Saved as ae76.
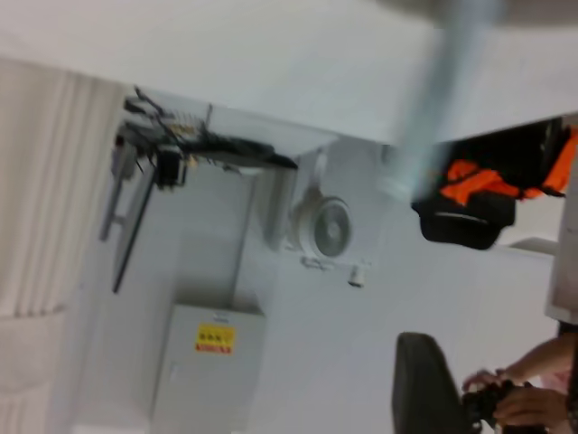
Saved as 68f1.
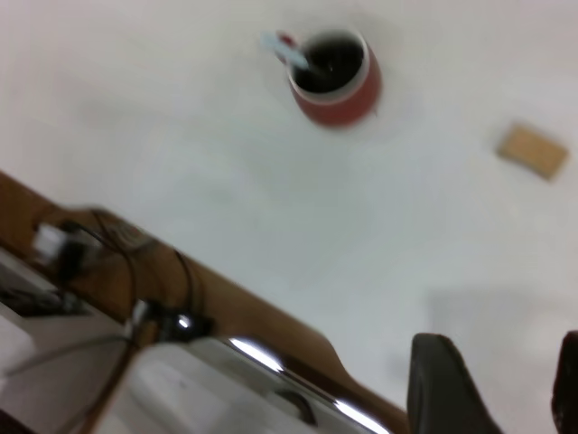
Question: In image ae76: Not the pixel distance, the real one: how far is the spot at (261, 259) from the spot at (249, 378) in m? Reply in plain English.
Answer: I get 0.55 m.

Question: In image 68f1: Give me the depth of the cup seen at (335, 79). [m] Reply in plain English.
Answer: The depth is 0.55 m.

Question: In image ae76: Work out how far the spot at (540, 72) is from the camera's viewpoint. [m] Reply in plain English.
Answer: 0.40 m.

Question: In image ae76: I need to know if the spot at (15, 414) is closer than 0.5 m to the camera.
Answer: nope

